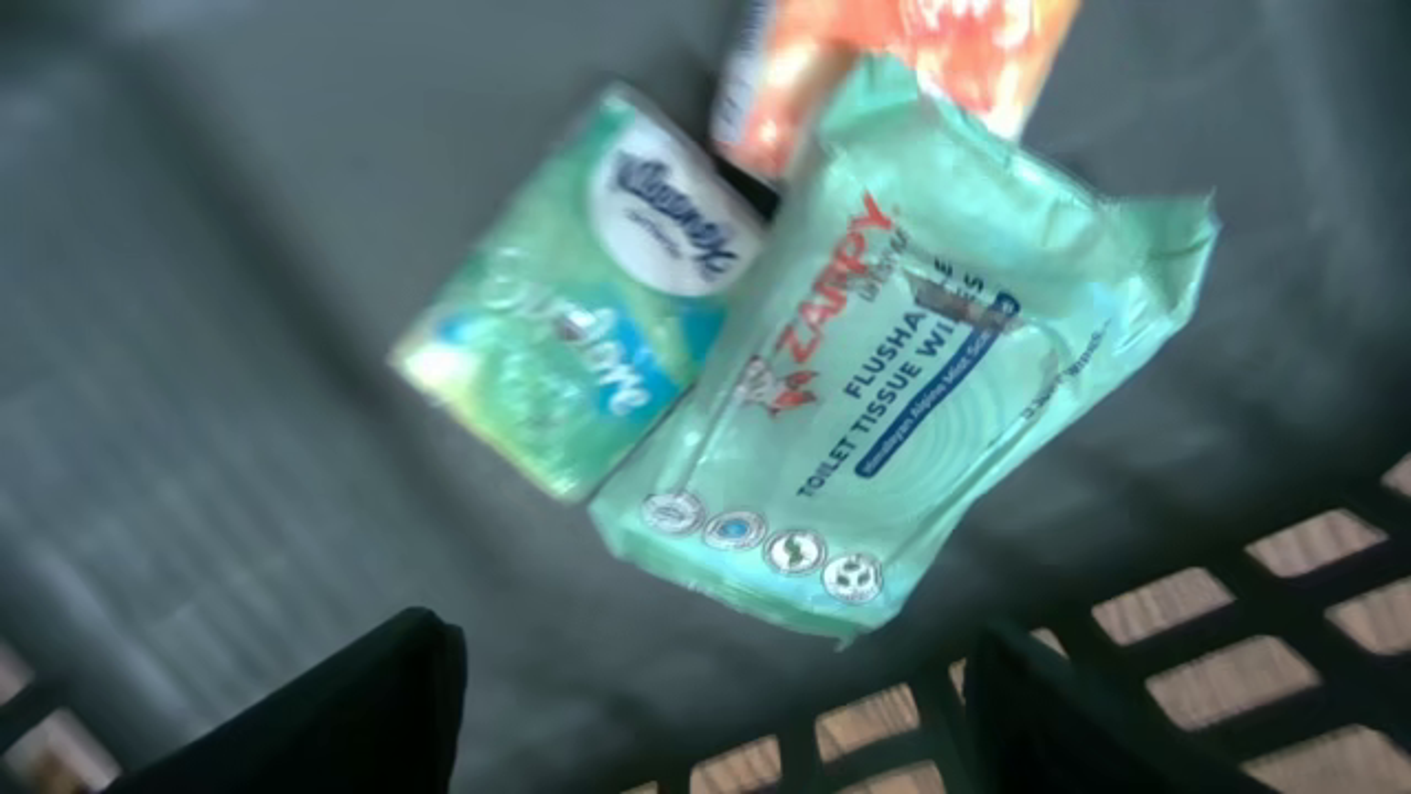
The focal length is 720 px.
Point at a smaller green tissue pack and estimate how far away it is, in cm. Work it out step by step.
Position in the image: (587, 298)
Endpoints: (481, 438), (706, 161)
Size in the image = √((706 − 481)² + (438 − 161)²) = 357 px
Physical size ≈ 7.6 cm
Distance from the camera = focal length × physical size ÷ size in the image = 720 × 7.6 ÷ 357 = 15.3 cm
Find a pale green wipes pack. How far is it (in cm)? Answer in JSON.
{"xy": [905, 378], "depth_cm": 13.9}
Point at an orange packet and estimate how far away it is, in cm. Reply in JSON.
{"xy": [977, 49], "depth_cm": 13.2}
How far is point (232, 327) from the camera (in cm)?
18.0
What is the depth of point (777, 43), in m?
0.139
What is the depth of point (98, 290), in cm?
17.8
